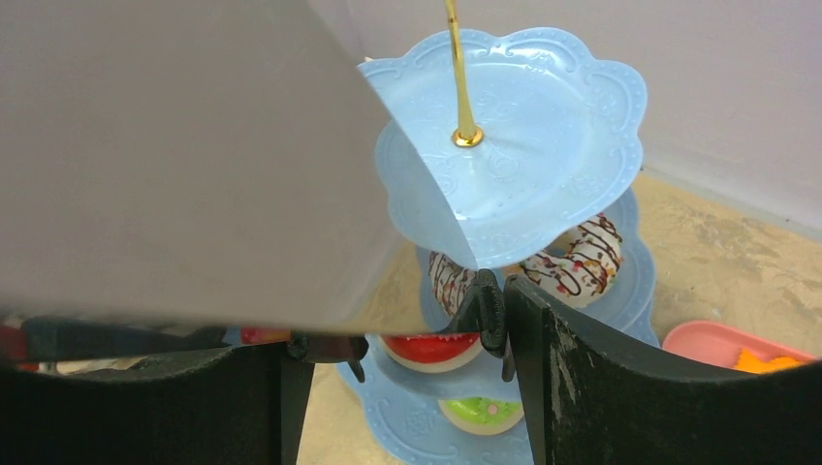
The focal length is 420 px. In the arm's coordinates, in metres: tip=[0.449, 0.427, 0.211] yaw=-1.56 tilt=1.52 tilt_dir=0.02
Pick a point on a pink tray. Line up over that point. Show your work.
Pink tray: pixel (703, 341)
Spot straight below the gripper: (462, 405)
Gap right in the image ≈ 0.181 m
Gap up in the image ≈ 0.046 m
Image right, in the arm's axes = (cos(yaw), sin(yaw)) = (cos(-1.56), sin(-1.56)) = (0.011, -1.000)
Image up, in the arm's axes = (-sin(yaw), cos(yaw)) = (1.000, 0.011)
Move = gap right * image right + gap up * image up = 0.181 * (0.011, -1.000) + 0.046 * (1.000, 0.011) = (0.048, -0.180) m
Goal = tip + move = (0.449, 0.427) + (0.048, -0.180) = (0.497, 0.247) m
Distance to move = sqrt(0.048^2 + (-0.180)^2) = 0.186 m
Lined up to begin with (within 0.02 m)? 0.186 >= 0.02, so no
